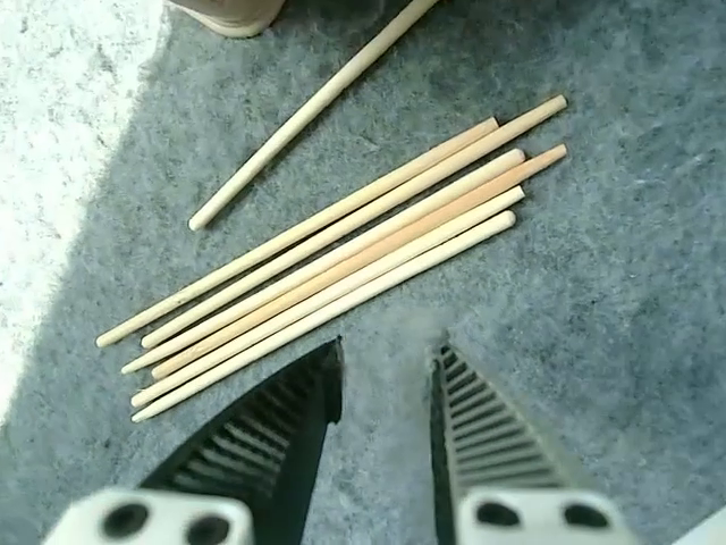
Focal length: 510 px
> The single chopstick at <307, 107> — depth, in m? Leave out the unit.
0.184
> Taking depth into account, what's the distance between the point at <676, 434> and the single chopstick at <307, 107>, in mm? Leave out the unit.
175
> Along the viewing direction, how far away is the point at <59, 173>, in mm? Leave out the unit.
223
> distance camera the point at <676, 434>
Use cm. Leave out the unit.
18.2
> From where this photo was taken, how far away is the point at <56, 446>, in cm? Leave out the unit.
27.0
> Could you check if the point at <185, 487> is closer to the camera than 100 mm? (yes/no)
Yes
